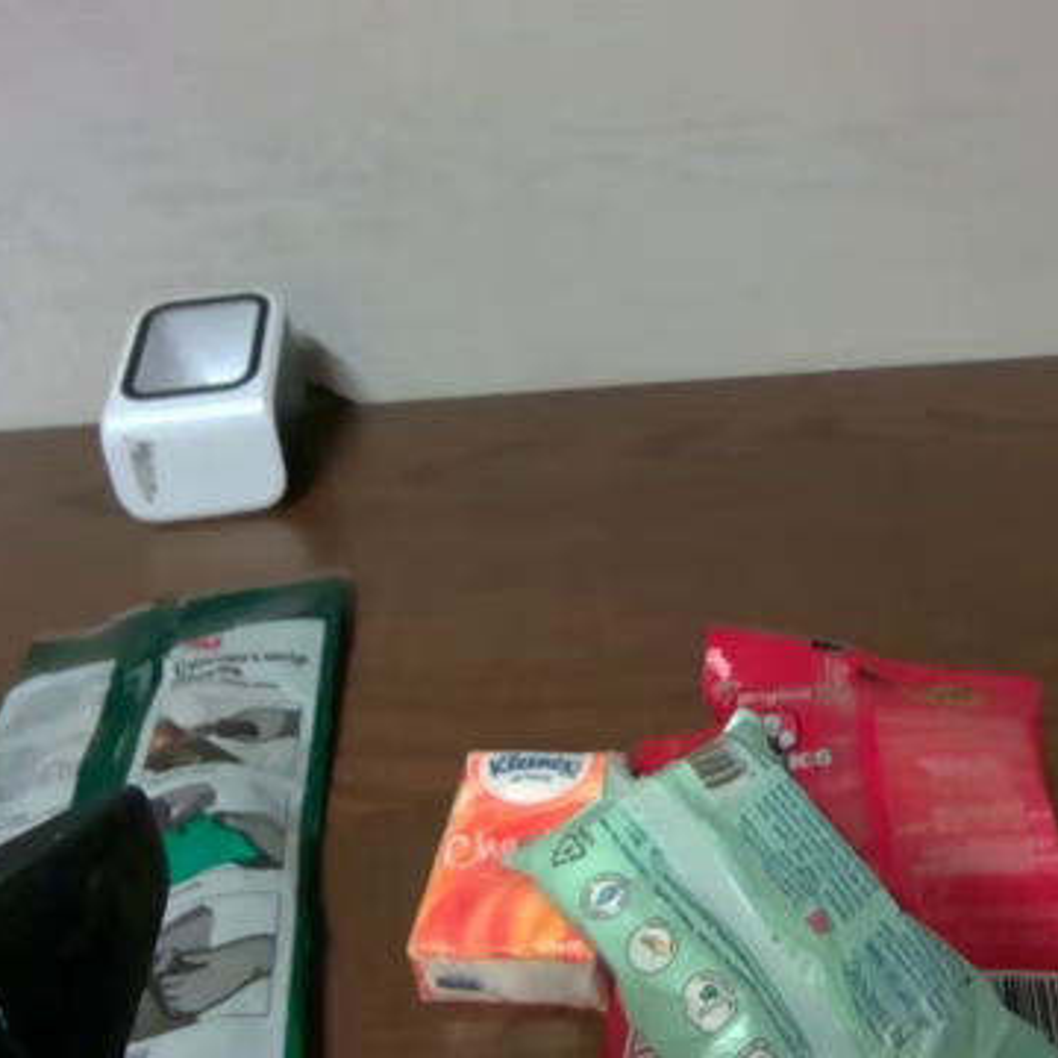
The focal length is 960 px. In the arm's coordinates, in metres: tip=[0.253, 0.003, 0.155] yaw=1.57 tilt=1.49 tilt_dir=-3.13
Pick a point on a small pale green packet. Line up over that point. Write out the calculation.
Small pale green packet: pixel (765, 950)
Going straight down, the gripper lands: below the image
Gap right in the image ≈ 0.017 m
Gap up in the image ≈ 0.072 m
Image right, in the arm's axes = (cos(yaw), sin(yaw)) = (cos(1.57), sin(1.57)) = (0.001, 1.000)
Image up, in the arm's axes = (-sin(yaw), cos(yaw)) = (-1.000, 0.001)
Move = gap right × image right + gap up × image up = 0.017 × (0.001, 1.000) + 0.072 × (-1.000, 0.001) = (-0.072, 0.017) m
New position = tip + move = (0.253, 0.003) + (-0.072, 0.017) = (0.181, 0.020) m
Length of the move = √((-0.072)² + 0.017²) = 0.074 m
Already lined up (within 0.02 m)? 0.074 ≥ 0.02, so no
